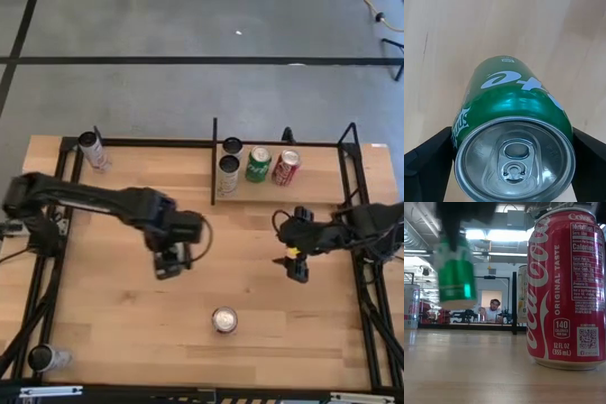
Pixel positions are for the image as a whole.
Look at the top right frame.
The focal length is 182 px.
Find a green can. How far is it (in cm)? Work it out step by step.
Pixel: (512, 147)
Endpoints: (452, 128), (572, 128)
Apparent span = 572 − 452 = 120 px
Real span ≈ 5.5 cm
Depth = focal length × real span ÷ apparent span = 182 × 5.5 ÷ 120 = 8.3 cm
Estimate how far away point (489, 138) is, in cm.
7.9
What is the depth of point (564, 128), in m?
0.078
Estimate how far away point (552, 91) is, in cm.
26.1
